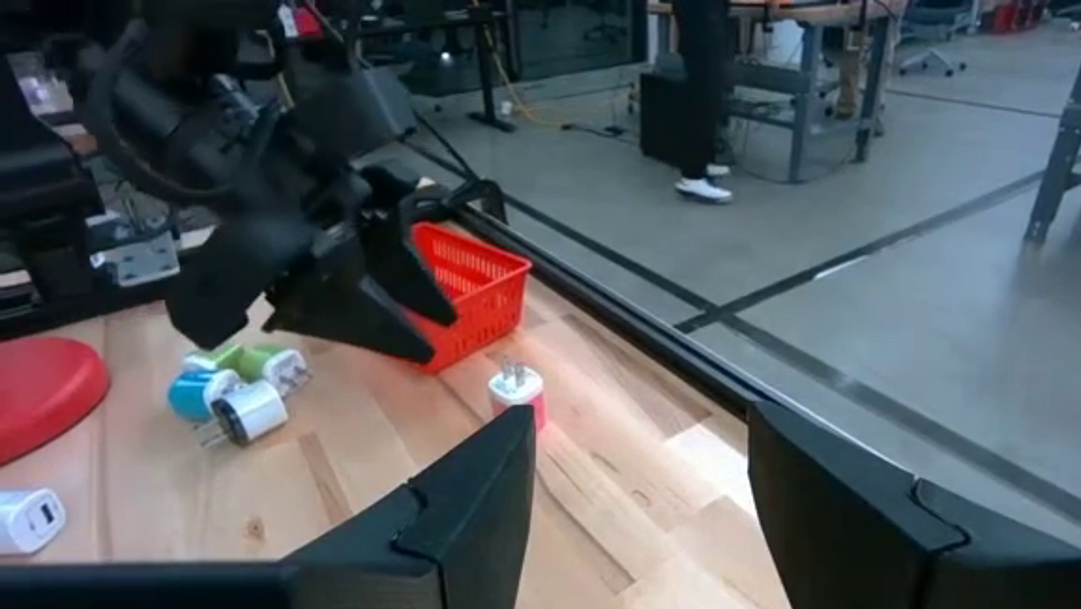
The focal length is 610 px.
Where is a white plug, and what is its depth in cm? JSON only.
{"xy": [30, 508], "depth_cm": 32.7}
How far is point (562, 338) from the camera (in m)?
0.490
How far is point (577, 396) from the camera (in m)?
0.427
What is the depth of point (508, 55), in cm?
491.7
